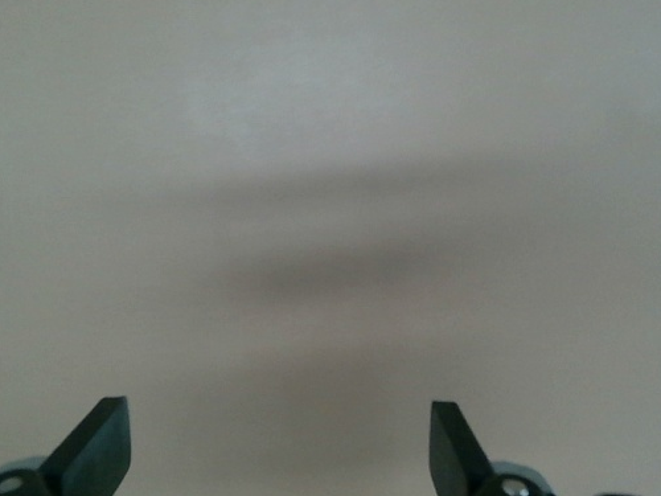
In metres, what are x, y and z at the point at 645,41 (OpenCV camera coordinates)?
(0.314, -0.205, 0.504)

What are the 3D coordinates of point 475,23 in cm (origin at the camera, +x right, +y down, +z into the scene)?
(14.1, -22.0, 49.2)

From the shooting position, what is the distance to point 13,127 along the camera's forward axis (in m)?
0.492

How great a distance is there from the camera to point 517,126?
0.516m

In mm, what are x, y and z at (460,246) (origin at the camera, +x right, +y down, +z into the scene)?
(136, -2, 541)

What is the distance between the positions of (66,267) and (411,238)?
36.1cm

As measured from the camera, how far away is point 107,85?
48.8 centimetres

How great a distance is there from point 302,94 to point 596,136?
0.997 feet

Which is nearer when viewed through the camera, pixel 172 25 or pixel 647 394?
pixel 172 25

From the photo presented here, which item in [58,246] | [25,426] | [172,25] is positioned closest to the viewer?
[172,25]

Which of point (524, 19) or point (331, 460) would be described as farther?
point (331, 460)

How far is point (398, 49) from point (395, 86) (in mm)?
35

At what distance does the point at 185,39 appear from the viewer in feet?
1.581

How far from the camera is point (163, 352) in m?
0.550

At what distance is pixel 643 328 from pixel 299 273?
383 mm

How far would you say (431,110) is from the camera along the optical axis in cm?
50.8

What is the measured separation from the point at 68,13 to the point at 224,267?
0.289 meters

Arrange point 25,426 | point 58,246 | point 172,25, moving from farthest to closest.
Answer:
point 25,426
point 58,246
point 172,25

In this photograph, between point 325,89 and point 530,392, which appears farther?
point 530,392

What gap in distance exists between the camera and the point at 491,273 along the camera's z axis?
54.8 centimetres

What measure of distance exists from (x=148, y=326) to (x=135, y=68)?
0.265 meters

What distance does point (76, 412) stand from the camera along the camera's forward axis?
56.0 centimetres

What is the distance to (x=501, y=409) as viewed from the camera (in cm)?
58.4
